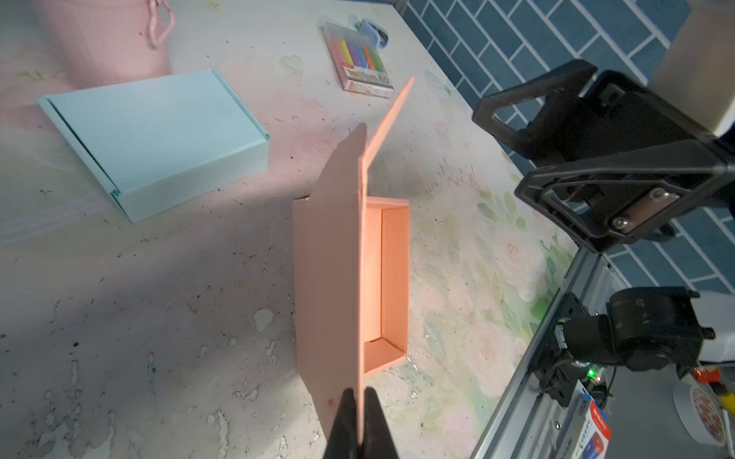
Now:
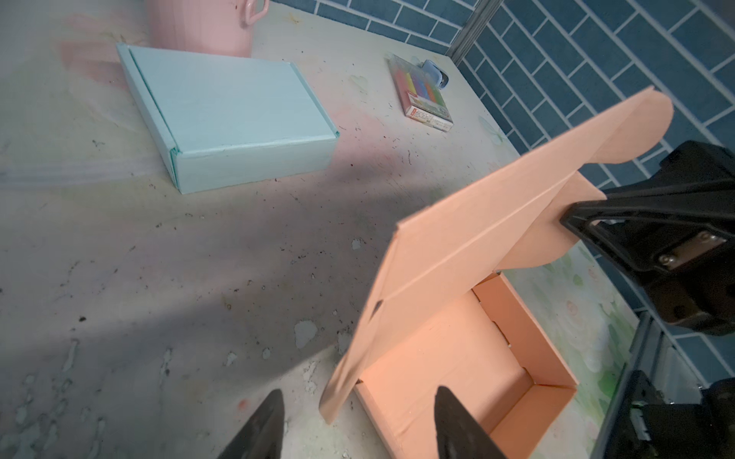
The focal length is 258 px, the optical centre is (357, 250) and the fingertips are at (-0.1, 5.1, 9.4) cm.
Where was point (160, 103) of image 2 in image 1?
[92, 150]
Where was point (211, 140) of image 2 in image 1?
[147, 174]
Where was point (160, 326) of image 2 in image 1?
[140, 337]
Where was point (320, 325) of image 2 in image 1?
[275, 310]
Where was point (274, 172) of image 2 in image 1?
[215, 183]
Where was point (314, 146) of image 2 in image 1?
[247, 153]
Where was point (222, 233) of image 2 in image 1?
[178, 250]
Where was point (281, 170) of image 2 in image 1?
[222, 180]
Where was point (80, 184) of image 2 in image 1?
[40, 234]
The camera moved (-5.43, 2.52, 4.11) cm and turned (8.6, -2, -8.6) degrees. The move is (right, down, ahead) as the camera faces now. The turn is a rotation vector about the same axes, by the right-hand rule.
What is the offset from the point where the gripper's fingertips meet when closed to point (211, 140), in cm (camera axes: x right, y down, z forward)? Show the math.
In image 1: (147, 174)
Lens distortion: small
Without the rotation = (147, 174) rotated by (-8.6, 2, 8.6) degrees = (179, 188)
Shift in y = 188 − 140 = 48 px
Pixels from centre = 188 − 250 = -62 px
Depth = (focal length × move down − pixels from centre × move ahead) / shift = (258 × 2.52 − (-62) × 4.11) / 48 = (650.16 − (-254.82)) / 48 = 904.98 / 48 = 18.9 cm
Right of the camera ≈ -10.7 cm
Down from the camera ≈ -7.6 cm
From the fingertips = (right, down, depth) − fingertips = (-10.7, -7.6, 18.9) − (-0.1, 5.1, 9.4) = (-10.6, -12.7, 9.5) cm
Is that point where the fingertips would close? no
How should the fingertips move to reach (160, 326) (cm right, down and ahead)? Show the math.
In image 1: (140, 337)
Lens distortion: small, but non-square pixels can throw off triangulation
Depth by eye ≈ 17.0 cm
Right of the camera ≈ -13.0 cm
Down from the camera ≈ 4.7 cm
From the fingertips = (right, down, depth) − fingertips = (-13.0, 4.7, 17.0) − (-0.1, 5.1, 9.4) = (-12.9, -0.4, 7.6) cm
Is that point where the fingertips would close? no
